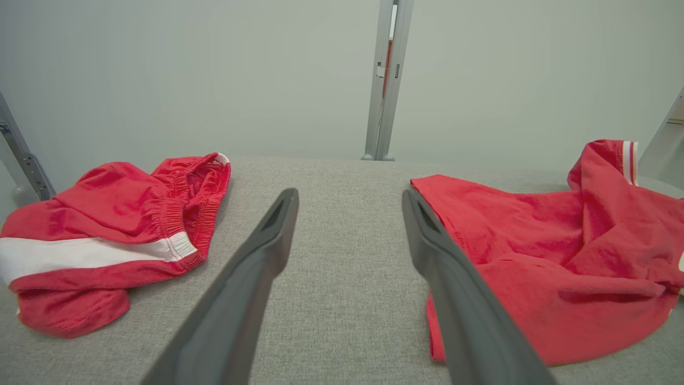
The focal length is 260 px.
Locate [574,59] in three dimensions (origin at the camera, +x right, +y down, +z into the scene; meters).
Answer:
(0.640, -0.342, 0.687)

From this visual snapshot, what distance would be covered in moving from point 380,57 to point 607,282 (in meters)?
0.630

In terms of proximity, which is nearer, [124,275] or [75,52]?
[124,275]

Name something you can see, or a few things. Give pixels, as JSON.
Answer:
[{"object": "shirt", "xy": [534, 251]}]

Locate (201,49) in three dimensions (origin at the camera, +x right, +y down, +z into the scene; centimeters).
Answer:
(-34.5, -33.1, 63.3)

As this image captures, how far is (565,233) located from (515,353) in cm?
30.0

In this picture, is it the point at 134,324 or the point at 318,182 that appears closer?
the point at 134,324

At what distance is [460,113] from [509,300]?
2.190ft

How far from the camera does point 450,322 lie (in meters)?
0.064

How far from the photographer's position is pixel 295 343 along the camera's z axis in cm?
18.6

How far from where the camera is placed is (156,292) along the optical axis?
21.2 centimetres

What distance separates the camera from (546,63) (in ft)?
2.261

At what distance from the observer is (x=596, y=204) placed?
0.285 metres

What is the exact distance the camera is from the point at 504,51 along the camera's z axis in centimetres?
66.9

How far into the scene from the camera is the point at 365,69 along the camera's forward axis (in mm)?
678

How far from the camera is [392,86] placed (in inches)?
27.70

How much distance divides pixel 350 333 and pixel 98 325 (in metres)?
0.187

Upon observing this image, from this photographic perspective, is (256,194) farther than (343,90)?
No
